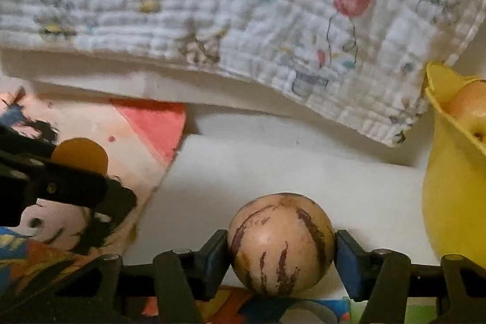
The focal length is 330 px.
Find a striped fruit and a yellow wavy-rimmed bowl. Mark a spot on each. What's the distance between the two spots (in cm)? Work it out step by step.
Striped fruit: at (279, 237), depth ≈ 12.3 cm
Yellow wavy-rimmed bowl: at (477, 215), depth ≈ 13.5 cm
Difference in the image plane ≈ 9.4 cm
Depth difference = 13.5 - 12.3 = 1.2 cm
Straight-line distance = sqrt(difference in the image plane^2 + depth difference^2) = sqrt(9.4^2 + 1.2^2) = 9.5 cm
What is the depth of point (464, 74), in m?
0.23
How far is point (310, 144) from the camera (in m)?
0.28
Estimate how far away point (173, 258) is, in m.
0.09
